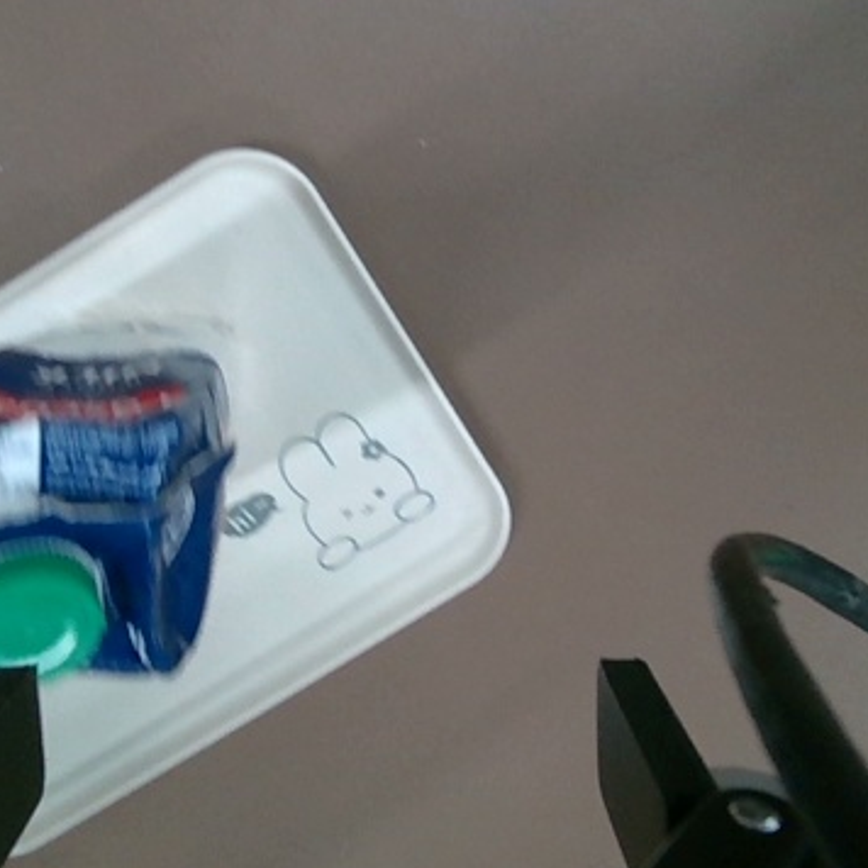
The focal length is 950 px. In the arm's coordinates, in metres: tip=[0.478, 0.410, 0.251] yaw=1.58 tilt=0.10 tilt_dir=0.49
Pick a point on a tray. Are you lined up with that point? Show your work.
Tray: at (330, 566)
Spot straight below the gripper: (322, 353)
Error right in the picture ≈ 0.001 m
Error up in the picture ≈ -0.098 m
Picture right, in the arm's axes = (cos(yaw), sin(yaw)) = (cos(1.58), sin(1.58)) = (-0.009, 1.000)
Picture up, in the arm's axes = (-sin(yaw), cos(yaw)) = (-1.000, -0.009)
Move = error right · picture right + error up · picture up = 0.001 · (-0.009, 1.000) + (-0.098) · (-1.000, -0.009) = (0.098, 0.002) m
Target = tip + move = (0.478, 0.410) + (0.098, 0.002) = (0.576, 0.412) m
Distance to move = √(0.098² + 0.002²) = 0.098 m
Lined up (within 0.02 m)? 0.098 ≥ 0.02, so no
